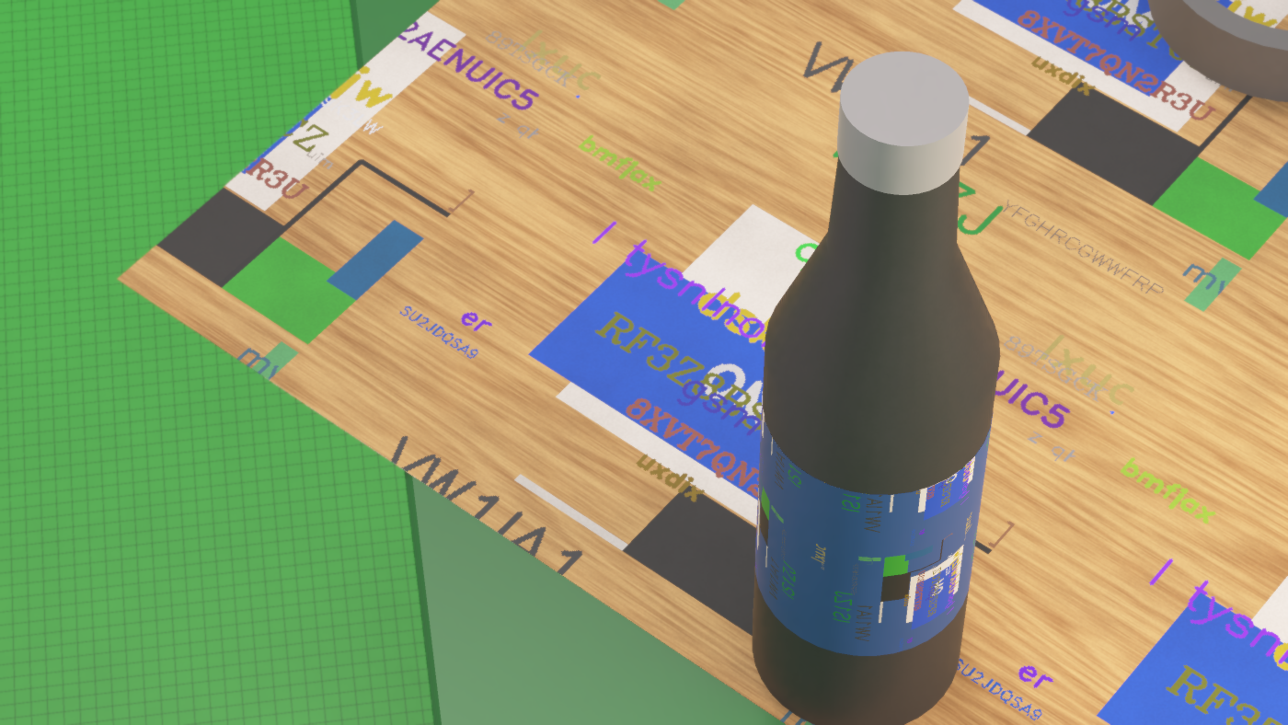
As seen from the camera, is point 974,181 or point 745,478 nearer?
point 745,478

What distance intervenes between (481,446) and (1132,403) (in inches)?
7.80

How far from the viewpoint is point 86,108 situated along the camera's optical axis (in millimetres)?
1886

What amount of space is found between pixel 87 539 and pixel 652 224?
0.733m

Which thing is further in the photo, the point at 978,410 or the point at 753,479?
the point at 753,479

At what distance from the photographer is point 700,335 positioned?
1013mm

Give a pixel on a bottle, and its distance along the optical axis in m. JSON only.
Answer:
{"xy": [876, 419], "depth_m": 0.812}

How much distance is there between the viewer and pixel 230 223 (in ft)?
3.417

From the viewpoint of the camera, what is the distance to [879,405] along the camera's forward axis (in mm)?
810

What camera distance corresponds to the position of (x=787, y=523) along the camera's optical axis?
2.828 ft

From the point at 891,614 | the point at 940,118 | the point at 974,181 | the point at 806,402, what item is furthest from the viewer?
the point at 974,181

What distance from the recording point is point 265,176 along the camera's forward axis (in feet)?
3.457

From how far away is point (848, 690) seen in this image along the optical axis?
2.975ft

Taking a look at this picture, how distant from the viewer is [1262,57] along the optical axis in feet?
3.476

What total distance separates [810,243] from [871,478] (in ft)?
0.716

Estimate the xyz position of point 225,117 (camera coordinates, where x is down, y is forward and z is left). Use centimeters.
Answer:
(-14.1, 188.2, 24.0)

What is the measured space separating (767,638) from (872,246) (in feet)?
0.560

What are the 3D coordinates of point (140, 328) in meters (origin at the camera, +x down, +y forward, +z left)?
(-0.018, 1.785, 0.275)
